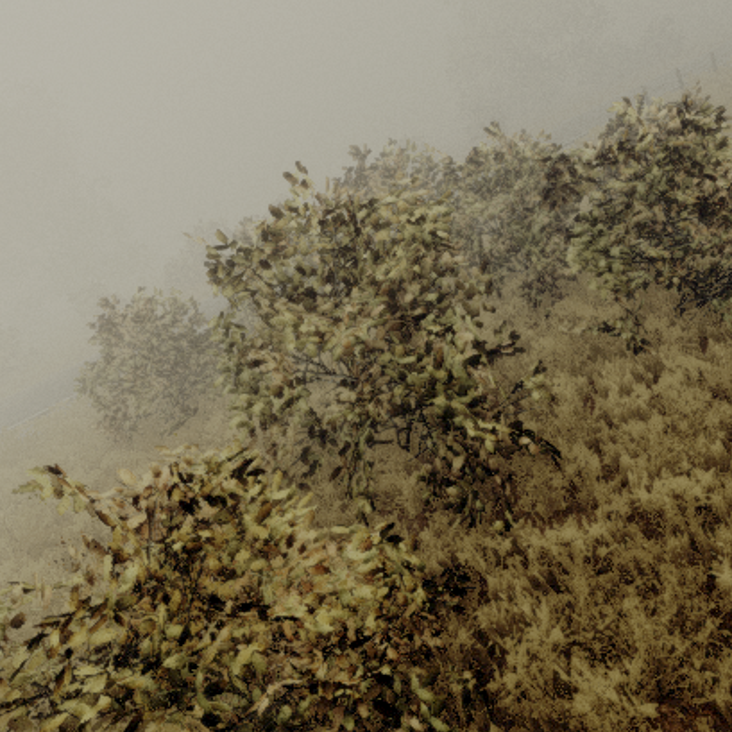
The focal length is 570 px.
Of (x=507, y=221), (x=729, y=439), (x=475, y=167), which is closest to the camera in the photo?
(x=729, y=439)

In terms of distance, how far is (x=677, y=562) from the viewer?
4591mm

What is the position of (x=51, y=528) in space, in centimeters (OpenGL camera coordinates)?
(-530, -266, -1040)

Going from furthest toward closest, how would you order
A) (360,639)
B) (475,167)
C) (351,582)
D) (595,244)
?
(475,167) → (595,244) → (351,582) → (360,639)

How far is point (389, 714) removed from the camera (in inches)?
111

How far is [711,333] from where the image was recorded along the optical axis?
7022 millimetres

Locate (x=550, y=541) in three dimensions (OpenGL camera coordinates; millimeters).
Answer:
(1546, -1421, -4882)

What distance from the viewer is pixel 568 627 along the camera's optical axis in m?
4.40

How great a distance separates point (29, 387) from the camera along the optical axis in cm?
2558

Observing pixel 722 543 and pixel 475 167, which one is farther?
pixel 475 167

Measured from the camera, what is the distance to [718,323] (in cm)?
715

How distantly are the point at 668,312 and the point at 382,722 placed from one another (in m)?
6.06

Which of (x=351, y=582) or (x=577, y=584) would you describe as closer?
(x=351, y=582)

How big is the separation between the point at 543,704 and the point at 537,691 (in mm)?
96

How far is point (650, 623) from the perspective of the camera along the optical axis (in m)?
3.91

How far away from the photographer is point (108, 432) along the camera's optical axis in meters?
11.7

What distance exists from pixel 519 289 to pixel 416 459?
466 centimetres

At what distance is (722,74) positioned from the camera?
23693 millimetres

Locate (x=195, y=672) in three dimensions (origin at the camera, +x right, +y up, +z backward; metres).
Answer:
(-0.73, -1.31, -2.72)

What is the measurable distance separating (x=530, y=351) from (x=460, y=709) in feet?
17.2

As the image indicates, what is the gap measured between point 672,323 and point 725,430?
99.1 inches

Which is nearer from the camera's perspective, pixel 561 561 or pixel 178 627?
pixel 178 627
